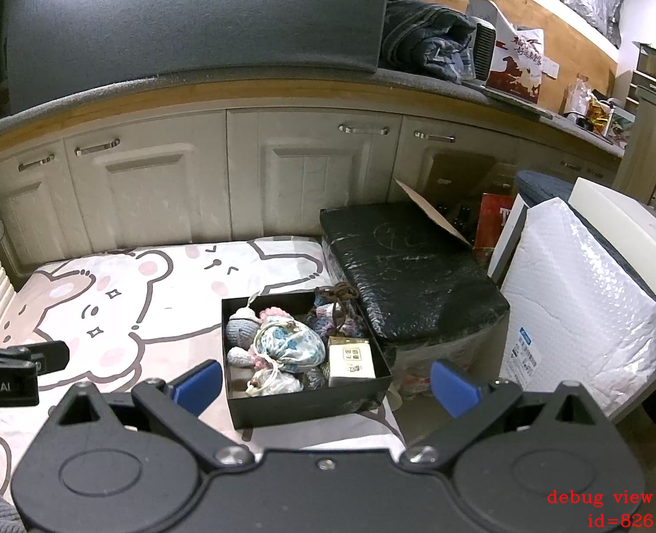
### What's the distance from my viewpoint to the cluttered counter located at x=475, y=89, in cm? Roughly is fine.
60 cm

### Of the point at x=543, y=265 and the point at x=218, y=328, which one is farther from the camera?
The point at x=218, y=328

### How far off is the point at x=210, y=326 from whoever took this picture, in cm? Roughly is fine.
49 cm

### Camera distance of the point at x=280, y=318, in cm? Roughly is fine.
41 cm

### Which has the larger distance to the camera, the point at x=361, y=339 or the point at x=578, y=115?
The point at x=578, y=115

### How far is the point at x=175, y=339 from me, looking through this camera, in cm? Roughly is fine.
45 cm

